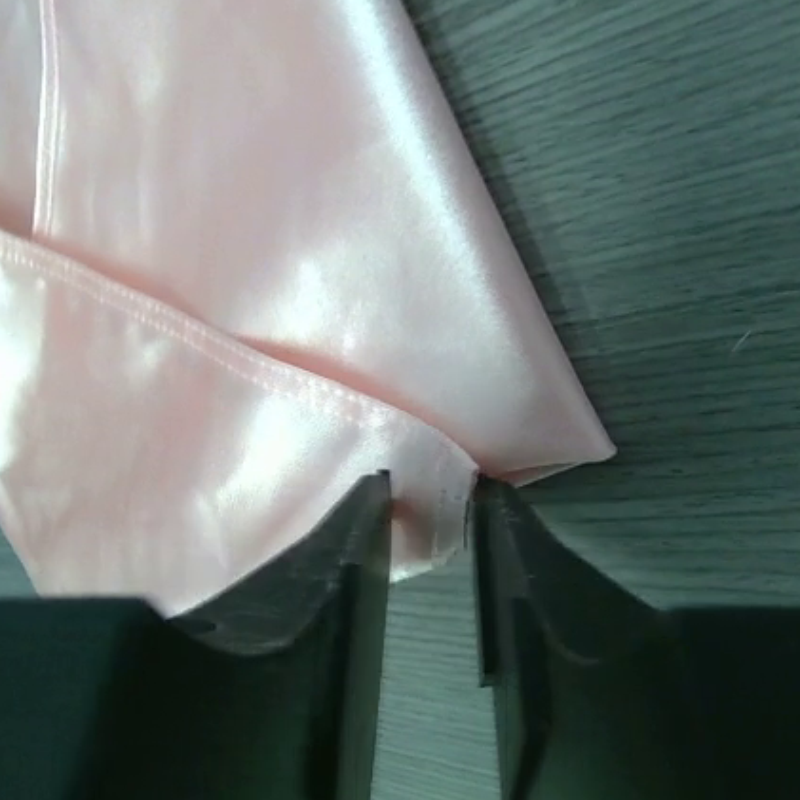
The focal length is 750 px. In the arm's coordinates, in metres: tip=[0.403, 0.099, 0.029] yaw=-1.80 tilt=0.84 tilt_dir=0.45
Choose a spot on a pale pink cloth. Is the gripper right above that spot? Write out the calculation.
Pale pink cloth: at (170, 196)
Going straight down, the gripper lands at: (445, 494)
Offset right in the picture ~ -0.081 m
Offset up in the picture ~ 0.058 m
Picture right, in the arm's axes = (cos(yaw), sin(yaw)) = (cos(-1.80), sin(-1.80)) = (-0.227, -0.974)
Picture up, in the arm's axes = (-sin(yaw), cos(yaw)) = (0.974, -0.227)
Move = offset right * picture right + offset up * picture up = -0.081 * (-0.227, -0.974) + 0.058 * (0.974, -0.227) = (0.075, 0.066) m
Goal = tip + move = (0.403, 0.099) + (0.075, 0.066) = (0.478, 0.165) m
Length of the move = sqrt(0.075**2 + 0.066**2) = 0.100 m
Lined up (within 0.02 m)? 0.100 >= 0.02, so no
